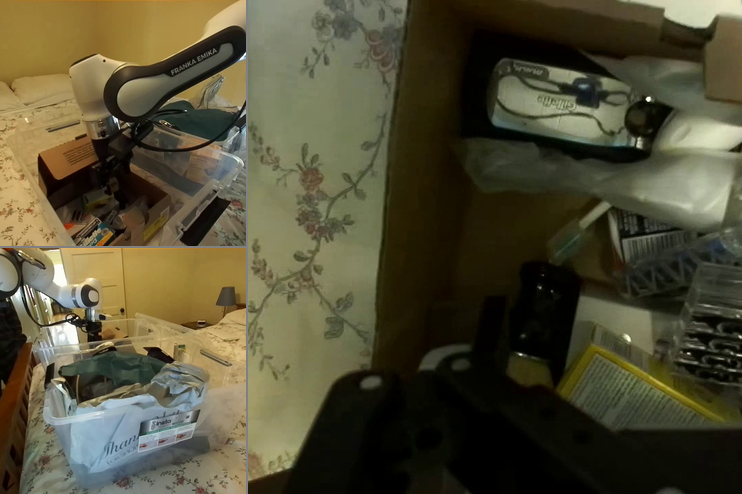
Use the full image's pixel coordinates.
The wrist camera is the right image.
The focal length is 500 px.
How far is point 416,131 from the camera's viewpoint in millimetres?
225

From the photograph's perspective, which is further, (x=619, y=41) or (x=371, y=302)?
(x=371, y=302)

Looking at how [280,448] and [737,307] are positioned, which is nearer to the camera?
[737,307]

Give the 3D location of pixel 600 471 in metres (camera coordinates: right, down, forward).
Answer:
(0.016, 0.033, 0.073)

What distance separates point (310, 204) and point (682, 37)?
0.758ft

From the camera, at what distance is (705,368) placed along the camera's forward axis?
9.22 inches

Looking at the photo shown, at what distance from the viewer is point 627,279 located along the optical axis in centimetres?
25.8

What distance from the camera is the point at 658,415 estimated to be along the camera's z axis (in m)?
0.243

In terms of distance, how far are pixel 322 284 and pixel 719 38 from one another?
0.262 metres

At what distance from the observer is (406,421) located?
11.3cm

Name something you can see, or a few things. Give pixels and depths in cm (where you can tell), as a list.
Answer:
- black-handled brush (542, 309): 27.6 cm
- clear razor-cartridge pack (734, 323)
- brown cardboard box (413, 206): 23.7 cm
- yellow-and-white box (638, 395): 24.3 cm

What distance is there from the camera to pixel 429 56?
221 mm

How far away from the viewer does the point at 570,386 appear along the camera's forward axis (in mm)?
249

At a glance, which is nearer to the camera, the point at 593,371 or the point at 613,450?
the point at 613,450

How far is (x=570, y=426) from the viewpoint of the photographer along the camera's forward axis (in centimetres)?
8.5

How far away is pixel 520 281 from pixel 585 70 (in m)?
0.125

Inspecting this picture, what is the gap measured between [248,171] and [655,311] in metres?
0.255

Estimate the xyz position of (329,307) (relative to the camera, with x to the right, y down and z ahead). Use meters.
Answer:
(-0.102, 0.038, 0.330)
